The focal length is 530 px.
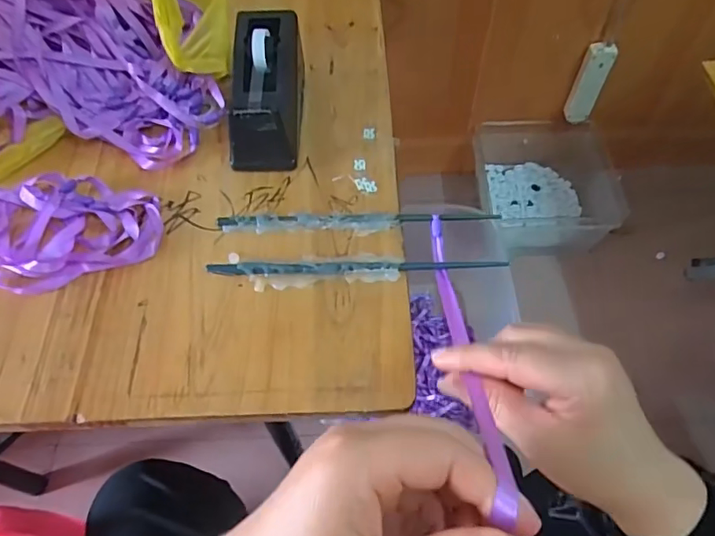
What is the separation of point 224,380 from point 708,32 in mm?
1242

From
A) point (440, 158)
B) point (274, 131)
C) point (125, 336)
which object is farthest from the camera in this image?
point (440, 158)

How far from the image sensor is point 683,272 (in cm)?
128.6

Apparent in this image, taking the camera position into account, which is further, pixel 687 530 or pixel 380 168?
pixel 380 168

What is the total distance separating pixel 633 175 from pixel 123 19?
47.22 inches

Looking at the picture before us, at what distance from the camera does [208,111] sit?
517 mm

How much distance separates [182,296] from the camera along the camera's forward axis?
417mm

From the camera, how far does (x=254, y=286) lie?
0.419 meters

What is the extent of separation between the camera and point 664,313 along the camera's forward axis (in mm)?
1318

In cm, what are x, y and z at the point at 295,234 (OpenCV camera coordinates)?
(-5.1, -2.8, 43.9)

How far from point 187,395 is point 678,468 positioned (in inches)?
12.11

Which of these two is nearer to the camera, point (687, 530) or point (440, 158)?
point (687, 530)

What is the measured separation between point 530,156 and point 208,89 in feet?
3.485

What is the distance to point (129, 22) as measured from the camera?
0.518 metres

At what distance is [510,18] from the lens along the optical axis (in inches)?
43.23

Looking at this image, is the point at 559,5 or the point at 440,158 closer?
the point at 559,5

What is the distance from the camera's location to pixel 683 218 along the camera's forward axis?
1269mm

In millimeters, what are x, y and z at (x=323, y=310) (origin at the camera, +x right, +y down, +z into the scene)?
(-26, 33, 407)

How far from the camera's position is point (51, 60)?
495 mm

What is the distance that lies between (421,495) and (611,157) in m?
1.272

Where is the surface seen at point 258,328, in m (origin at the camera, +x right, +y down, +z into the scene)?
(-0.075, 0.046, 0.399)

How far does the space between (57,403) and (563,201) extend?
123.9 centimetres

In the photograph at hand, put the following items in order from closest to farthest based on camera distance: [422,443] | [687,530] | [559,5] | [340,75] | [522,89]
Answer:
[422,443] < [687,530] < [340,75] < [559,5] < [522,89]
